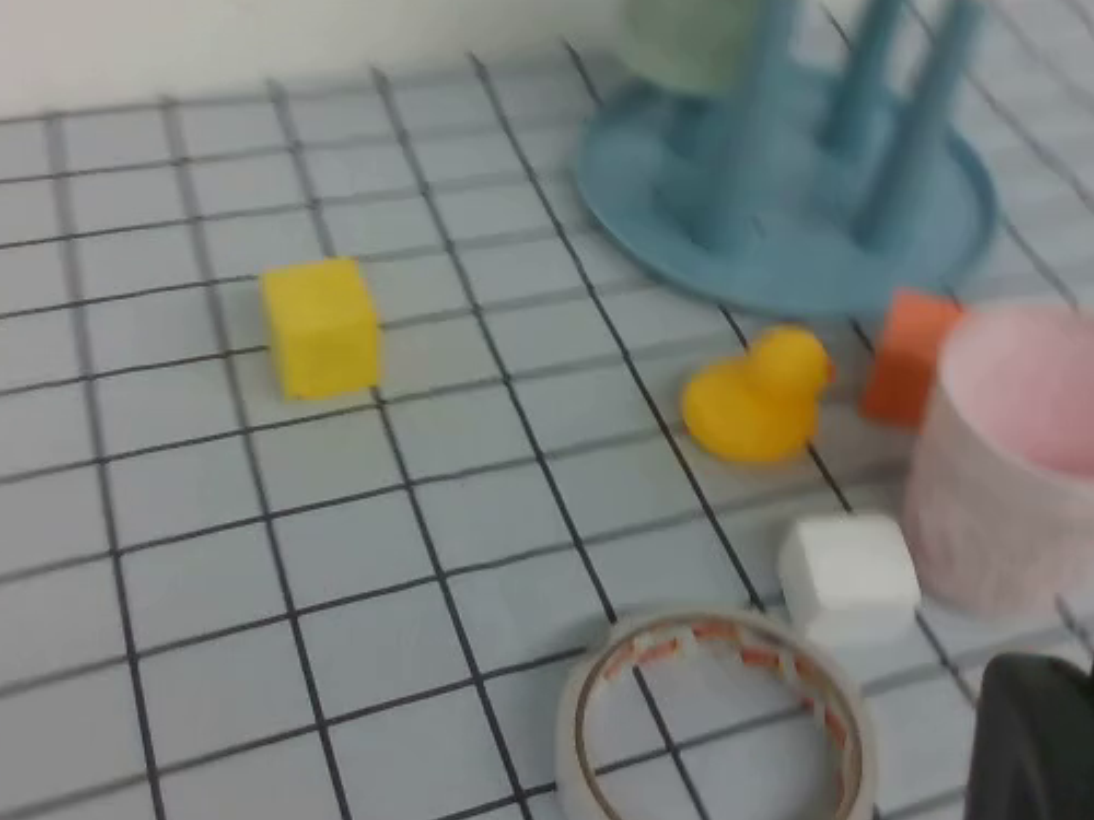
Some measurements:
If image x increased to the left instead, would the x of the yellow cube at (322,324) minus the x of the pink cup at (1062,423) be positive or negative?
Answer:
positive
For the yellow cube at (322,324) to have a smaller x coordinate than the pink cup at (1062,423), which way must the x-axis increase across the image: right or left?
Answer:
right
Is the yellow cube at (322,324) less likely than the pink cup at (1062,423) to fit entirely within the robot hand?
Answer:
no
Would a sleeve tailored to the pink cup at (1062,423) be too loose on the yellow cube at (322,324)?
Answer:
yes
